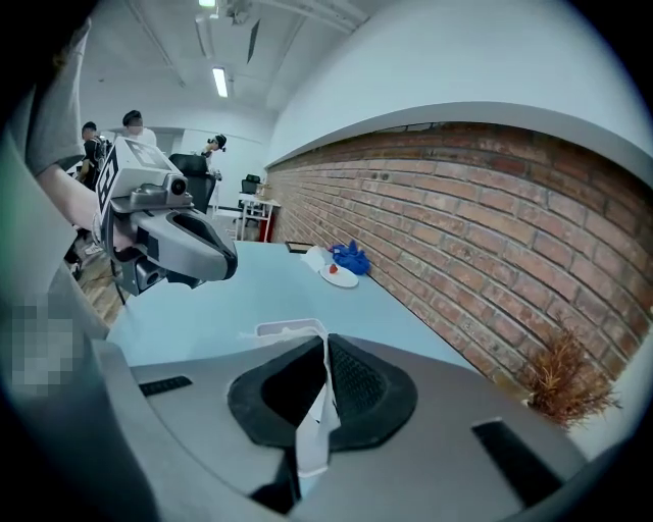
Question: Length of the straight line joining the spot at x=187, y=295 and the box seen at x=285, y=328?
Answer: Straight-line distance, the spot at x=187, y=295 to the box seen at x=285, y=328: 0.271 meters.

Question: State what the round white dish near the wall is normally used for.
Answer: Holding or serving food

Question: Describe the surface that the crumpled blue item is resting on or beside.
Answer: A pale blue tabletop

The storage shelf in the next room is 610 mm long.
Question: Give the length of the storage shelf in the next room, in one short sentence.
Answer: The storage shelf is 610 mm long.

Question: Please report how much more distance separates the camera from the spot at x=286, y=237 than from the spot at x=421, y=205.
Answer: Subtracting the depth of the spot at x=421, y=205 from that of the spot at x=286, y=237 gives 1.318 meters.

Question: Given the spot at x=254, y=154 and the box seen at x=285, y=328, return the one farther from the camera.
Answer: Seen from the camera, of the spot at x=254, y=154 and the box seen at x=285, y=328 the further one is the spot at x=254, y=154.

Question: Which of the spot at x=446, y=168 and the spot at x=268, y=165 is at the greater distance from the camera?
Answer: Of the spot at x=446, y=168 and the spot at x=268, y=165, the one sitting further away is the spot at x=268, y=165.

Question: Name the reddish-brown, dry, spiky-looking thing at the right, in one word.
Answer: Plant

